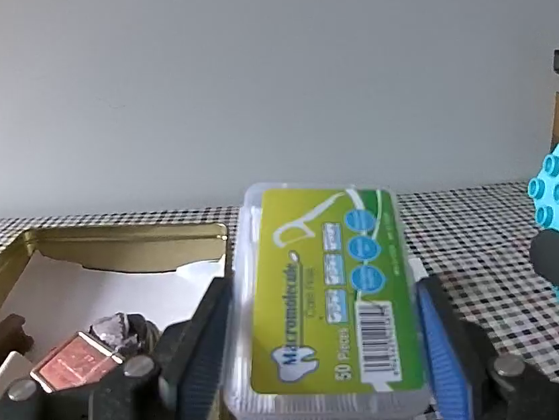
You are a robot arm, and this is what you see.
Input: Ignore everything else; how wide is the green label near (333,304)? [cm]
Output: Close to 4.2 cm.
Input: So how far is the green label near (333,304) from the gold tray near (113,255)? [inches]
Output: ~11.3 in
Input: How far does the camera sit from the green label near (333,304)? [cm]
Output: Around 10.5 cm.
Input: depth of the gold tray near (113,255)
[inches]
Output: 12.6 in, roughly.
